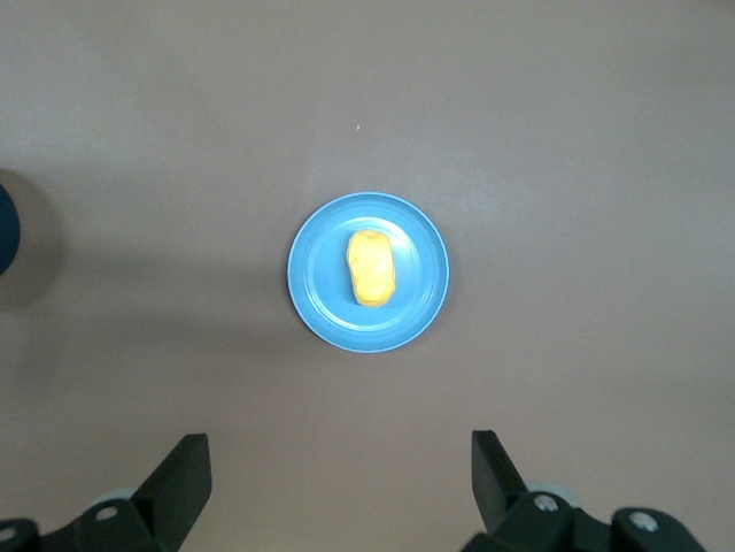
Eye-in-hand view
[request] I'm trying to aim at the potato — tell me the sideways and up/down shift.
[reply] Right 1.5cm and up 3.1cm
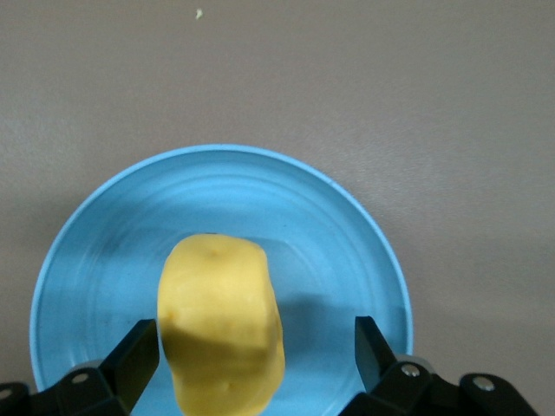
[request] I'm trying to aim at the potato @ column 220, row 325 — tell me the sideways and up/down shift.
[reply] Left 1.4cm and up 1.4cm
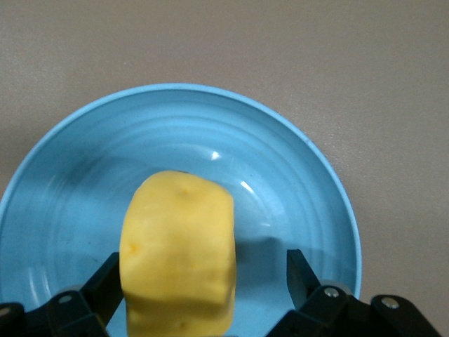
[request] I'm trying to aim at the potato — tell me the sideways and up/down shift.
[reply] Left 1.0cm and up 3.2cm
